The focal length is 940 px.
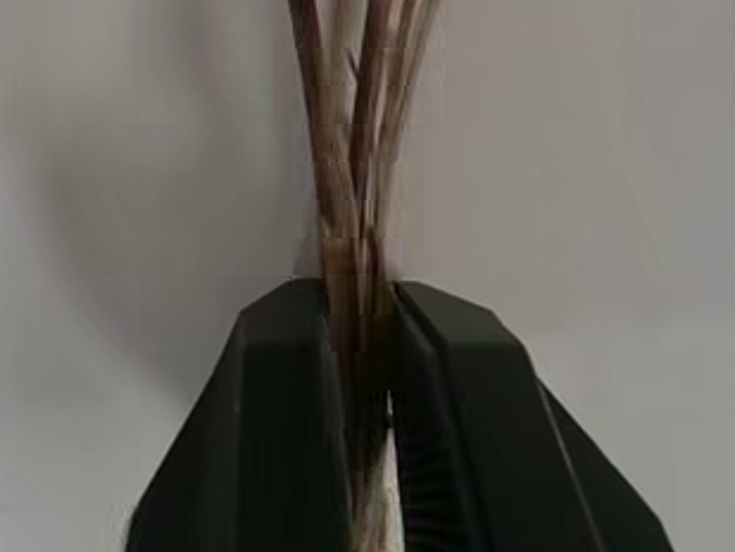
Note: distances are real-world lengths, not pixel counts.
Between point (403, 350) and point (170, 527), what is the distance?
29mm

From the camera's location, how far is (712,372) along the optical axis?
11.3 centimetres

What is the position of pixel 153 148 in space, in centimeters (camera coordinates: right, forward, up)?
(-2.3, 9.9, 1.4)

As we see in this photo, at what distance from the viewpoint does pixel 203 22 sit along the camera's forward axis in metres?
0.096

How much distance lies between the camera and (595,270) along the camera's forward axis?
4.20 inches

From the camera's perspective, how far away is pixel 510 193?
0.102 m

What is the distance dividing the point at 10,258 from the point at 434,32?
0.052m

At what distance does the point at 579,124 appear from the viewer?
10.1cm

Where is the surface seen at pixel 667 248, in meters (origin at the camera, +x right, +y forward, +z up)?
(0.033, 0.108, 0.003)

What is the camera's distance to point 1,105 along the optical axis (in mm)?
98

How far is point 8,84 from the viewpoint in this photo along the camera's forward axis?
97 mm

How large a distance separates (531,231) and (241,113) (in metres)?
0.034

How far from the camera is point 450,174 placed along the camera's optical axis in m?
0.100

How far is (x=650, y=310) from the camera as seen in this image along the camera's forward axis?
11.0cm

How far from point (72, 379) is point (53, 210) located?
2.0 centimetres

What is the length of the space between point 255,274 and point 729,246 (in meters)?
0.053

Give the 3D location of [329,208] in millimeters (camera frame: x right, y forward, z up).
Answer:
(-4, 100, 7)
